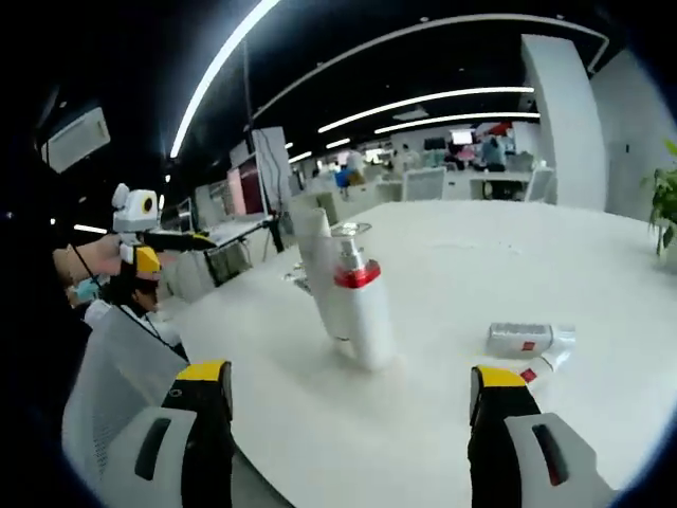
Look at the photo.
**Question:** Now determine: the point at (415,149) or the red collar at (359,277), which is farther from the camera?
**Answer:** the point at (415,149)

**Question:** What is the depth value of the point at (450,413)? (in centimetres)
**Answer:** approximately 16.6cm

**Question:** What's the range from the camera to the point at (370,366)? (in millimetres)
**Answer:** approximately 236mm

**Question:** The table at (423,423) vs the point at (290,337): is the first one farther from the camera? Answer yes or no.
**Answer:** no

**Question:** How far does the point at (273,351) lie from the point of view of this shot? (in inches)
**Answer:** approximately 12.1in

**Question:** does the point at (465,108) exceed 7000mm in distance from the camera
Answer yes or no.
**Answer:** no

